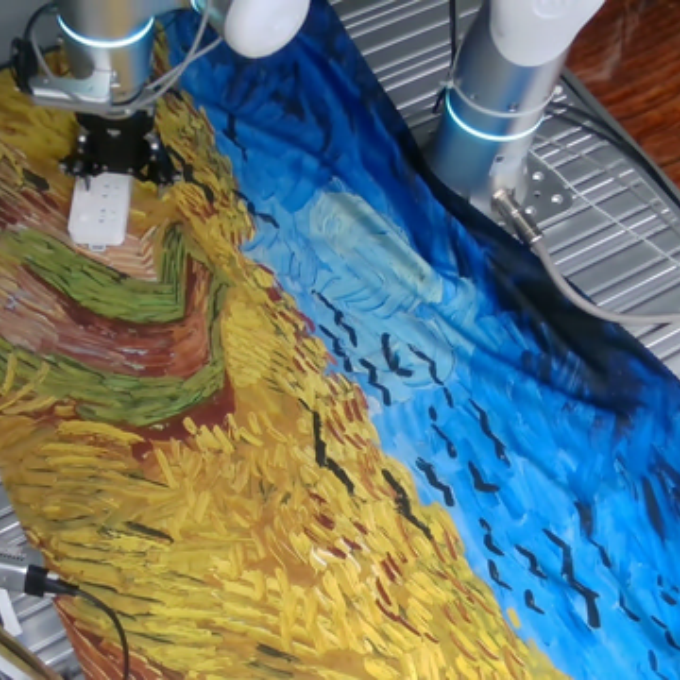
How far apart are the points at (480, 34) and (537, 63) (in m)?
0.071
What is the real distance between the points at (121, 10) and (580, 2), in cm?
46.9
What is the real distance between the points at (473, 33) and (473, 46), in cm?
1.5
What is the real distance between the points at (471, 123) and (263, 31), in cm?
33.7
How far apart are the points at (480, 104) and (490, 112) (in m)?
0.015
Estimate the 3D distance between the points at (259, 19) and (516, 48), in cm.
30.0
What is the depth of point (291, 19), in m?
0.876
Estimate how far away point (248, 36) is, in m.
0.861
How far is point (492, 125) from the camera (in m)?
1.064
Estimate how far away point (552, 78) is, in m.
1.010
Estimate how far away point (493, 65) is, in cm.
98.9
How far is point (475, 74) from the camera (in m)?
1.021
